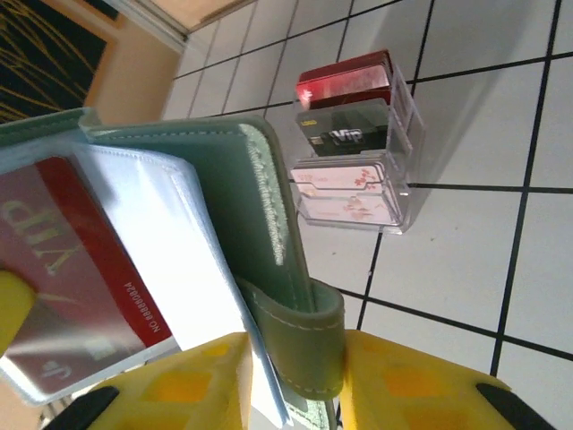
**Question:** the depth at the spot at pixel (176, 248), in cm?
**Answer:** 9.6 centimetres, roughly.

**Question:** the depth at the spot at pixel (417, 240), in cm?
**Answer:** 27.9 centimetres, roughly.

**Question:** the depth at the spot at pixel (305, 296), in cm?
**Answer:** 8.1 centimetres, roughly.

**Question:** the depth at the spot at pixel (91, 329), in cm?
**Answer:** 13.5 centimetres, roughly.

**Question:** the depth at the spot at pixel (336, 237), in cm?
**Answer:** 33.1 centimetres, roughly.

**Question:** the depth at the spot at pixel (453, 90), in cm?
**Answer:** 29.4 centimetres, roughly.

